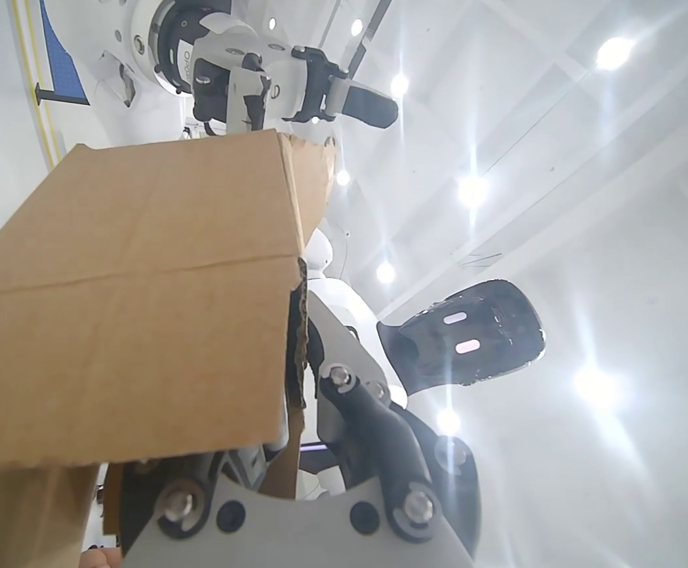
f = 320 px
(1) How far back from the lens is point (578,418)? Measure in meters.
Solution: 3.517 m
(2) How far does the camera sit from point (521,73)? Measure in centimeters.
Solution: 391.1 cm
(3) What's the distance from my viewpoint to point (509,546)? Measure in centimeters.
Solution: 384.9 cm
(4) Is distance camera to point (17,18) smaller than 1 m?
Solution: no
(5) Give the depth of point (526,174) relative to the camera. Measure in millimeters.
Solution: 4122 mm
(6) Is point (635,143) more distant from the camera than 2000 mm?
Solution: yes
